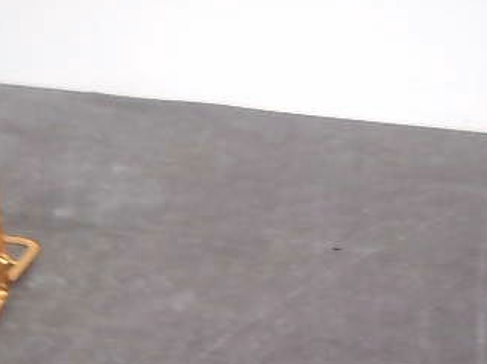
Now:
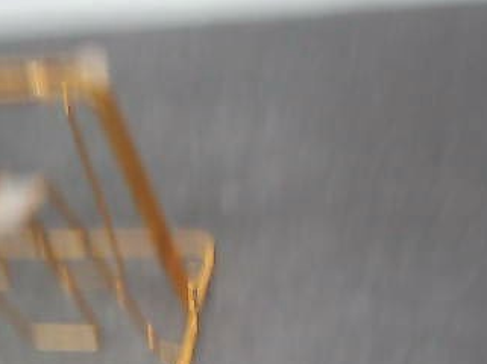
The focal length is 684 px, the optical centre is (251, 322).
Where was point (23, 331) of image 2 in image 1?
out of view
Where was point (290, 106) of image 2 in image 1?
[137, 161]
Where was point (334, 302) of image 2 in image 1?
[159, 297]
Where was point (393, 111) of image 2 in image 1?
[234, 176]
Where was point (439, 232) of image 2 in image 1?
[268, 258]
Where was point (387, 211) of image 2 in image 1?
[221, 239]
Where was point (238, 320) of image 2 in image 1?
[52, 303]
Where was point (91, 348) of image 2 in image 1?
out of view
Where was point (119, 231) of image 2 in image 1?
out of view
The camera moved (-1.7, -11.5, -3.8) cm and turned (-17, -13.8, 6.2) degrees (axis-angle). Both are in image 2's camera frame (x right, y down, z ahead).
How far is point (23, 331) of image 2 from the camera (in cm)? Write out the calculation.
Same point in image 1: out of view, so can't triangulate
Depth ≈ 43.4 cm
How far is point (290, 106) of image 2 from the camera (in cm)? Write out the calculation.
Same point in image 1: (137, 161)
Lens distortion: small
Without the rotation = (137, 161) rotated by (17, 13.8, -6.2) degrees = (270, -67)
Shift in y = -67 − 106 = -173 px
Pixels from centre = -67 − 322 = -389 px
Depth = (focal length × move down − pixels from centre × move ahead) / shift = (684 × (-11.5) − (-389) × (-3.8)) / (-173) = (-7866 − 1478.2) / (-173) = -9344.2 / (-173) = 54.0 cm
